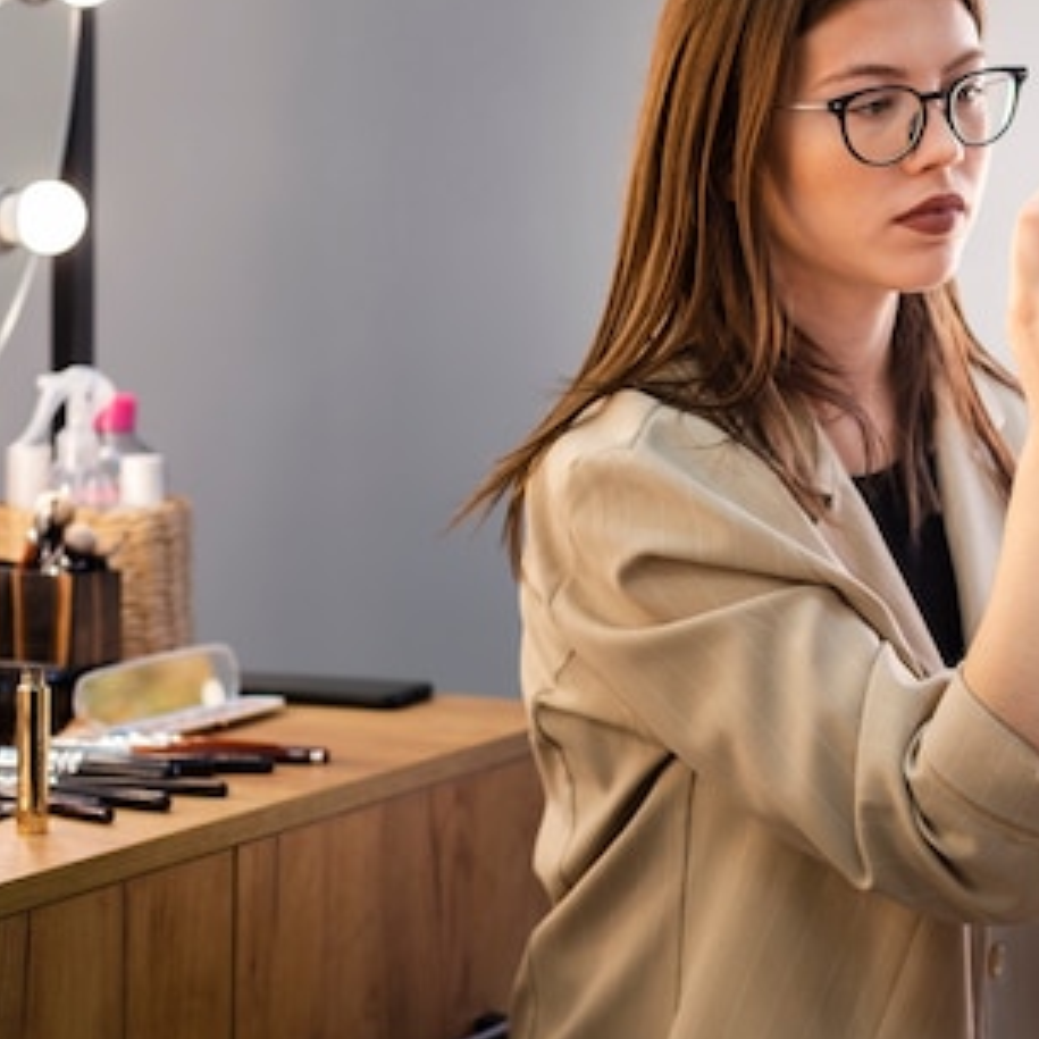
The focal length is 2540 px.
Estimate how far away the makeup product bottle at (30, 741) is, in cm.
147.9
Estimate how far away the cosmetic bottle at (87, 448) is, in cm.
193.8
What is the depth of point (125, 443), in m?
1.947
